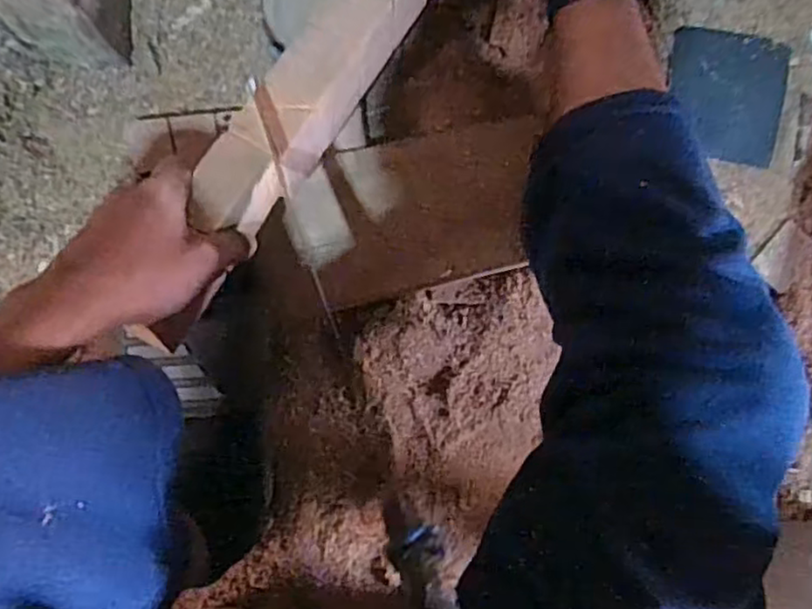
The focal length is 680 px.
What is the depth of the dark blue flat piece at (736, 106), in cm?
63.5
